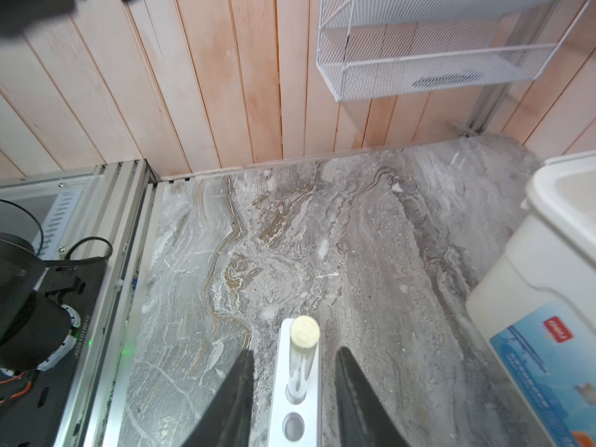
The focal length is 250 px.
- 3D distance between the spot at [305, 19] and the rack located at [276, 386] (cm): 46.4
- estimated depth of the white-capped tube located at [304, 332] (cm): 12.6
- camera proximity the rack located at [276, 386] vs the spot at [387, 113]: rack located at [276, 386]
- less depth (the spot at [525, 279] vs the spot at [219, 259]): spot at [525, 279]
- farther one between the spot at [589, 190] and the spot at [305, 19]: spot at [305, 19]
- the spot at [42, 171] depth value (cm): 45.8
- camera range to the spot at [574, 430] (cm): 19.6
